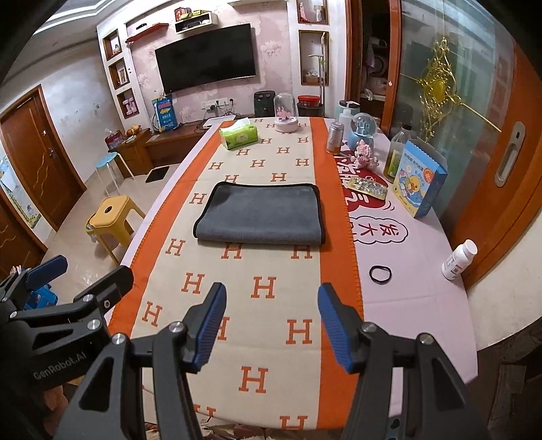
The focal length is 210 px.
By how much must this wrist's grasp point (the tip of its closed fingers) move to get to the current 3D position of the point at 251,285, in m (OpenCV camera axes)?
(-0.040, 0.067, 0.265)

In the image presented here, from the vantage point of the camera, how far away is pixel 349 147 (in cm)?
70.7

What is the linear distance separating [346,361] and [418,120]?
88.4cm

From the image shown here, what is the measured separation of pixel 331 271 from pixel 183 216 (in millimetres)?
407

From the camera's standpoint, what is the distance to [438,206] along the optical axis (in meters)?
0.534

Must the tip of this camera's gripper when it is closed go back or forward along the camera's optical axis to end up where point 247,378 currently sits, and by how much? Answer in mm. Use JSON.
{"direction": "forward", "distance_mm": 151}

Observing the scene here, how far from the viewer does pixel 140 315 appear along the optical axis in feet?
1.163

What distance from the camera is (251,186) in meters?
0.570

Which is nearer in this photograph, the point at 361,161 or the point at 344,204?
the point at 344,204

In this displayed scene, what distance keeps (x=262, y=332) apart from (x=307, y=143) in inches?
26.82

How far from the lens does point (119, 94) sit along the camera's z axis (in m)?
1.657

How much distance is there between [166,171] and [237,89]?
4.092 feet

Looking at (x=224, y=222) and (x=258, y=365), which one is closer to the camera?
(x=258, y=365)

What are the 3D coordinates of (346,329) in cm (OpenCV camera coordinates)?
(3.4, 4.5, 8.4)

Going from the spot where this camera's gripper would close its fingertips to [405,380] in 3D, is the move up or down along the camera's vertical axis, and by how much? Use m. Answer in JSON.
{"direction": "down", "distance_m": 0.032}

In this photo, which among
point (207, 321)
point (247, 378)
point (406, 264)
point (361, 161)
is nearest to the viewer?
point (207, 321)

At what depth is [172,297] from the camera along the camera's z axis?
0.383 m

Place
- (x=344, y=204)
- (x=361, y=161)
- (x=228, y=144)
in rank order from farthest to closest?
(x=228, y=144) → (x=361, y=161) → (x=344, y=204)

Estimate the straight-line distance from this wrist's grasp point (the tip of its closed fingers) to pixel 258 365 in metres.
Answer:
0.250

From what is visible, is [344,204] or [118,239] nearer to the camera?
[344,204]

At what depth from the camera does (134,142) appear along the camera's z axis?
184.4cm

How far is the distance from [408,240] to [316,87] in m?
1.980

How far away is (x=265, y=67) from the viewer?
1.652 metres

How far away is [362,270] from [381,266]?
0.047 metres

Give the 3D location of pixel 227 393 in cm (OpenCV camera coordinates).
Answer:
(-7.4, 26.8, 26.2)

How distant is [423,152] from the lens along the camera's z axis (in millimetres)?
377

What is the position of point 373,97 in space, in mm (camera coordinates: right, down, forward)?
(838, -1122, 1296)
